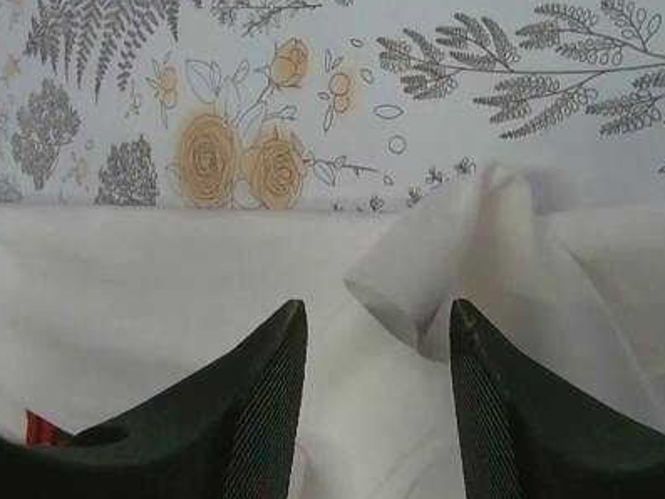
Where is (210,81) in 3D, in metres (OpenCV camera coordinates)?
(-0.049, -0.067, 0.266)

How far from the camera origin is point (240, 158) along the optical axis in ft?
0.84

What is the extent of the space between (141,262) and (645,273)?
0.678 ft

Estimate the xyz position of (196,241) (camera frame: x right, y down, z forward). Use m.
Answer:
(-0.052, -0.003, 0.260)

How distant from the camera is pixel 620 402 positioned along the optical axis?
0.494ft

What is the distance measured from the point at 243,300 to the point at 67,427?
15.6 cm

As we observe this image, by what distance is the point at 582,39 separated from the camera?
0.540 feet

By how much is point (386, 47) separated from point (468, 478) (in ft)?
0.46

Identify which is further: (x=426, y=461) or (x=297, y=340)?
(x=426, y=461)

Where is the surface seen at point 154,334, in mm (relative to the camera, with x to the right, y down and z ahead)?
(-75, 36, 286)

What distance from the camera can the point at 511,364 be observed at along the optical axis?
0.10 meters

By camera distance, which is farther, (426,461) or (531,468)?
(426,461)

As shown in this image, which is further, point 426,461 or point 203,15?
point 203,15

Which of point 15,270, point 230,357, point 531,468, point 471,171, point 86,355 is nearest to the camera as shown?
point 531,468

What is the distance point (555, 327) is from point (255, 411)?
91mm

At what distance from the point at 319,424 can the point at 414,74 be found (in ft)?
0.38

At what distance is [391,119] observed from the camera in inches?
8.14

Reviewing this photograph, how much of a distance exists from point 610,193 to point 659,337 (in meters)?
0.04

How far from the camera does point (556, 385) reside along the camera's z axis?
9.3 centimetres

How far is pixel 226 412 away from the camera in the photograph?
8.6 centimetres

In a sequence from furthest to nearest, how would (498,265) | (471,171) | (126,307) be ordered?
(126,307), (471,171), (498,265)

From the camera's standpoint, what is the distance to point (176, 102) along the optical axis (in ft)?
0.92

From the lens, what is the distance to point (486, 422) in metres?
0.10
